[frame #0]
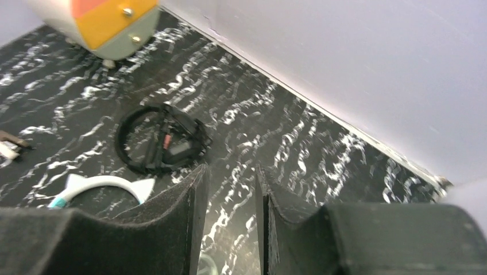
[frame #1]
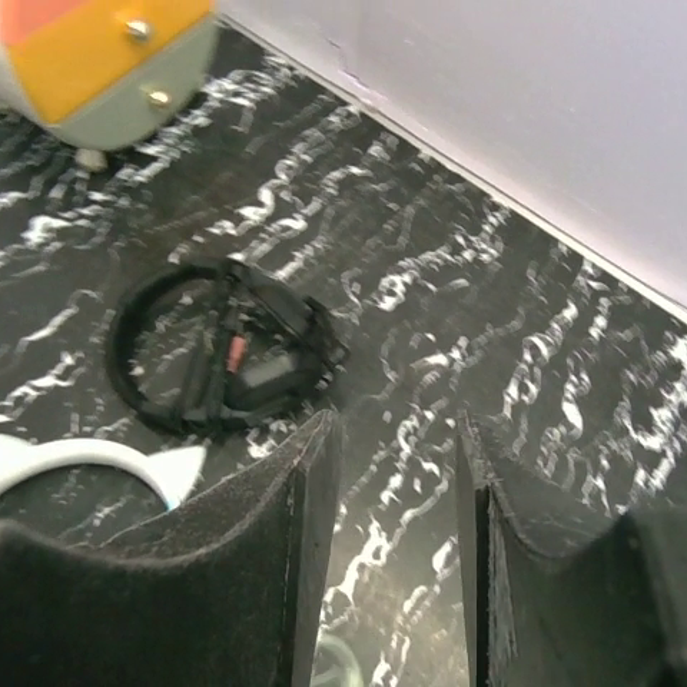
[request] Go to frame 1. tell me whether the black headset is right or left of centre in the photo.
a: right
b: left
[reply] b
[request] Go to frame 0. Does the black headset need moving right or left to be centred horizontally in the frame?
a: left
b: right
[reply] b
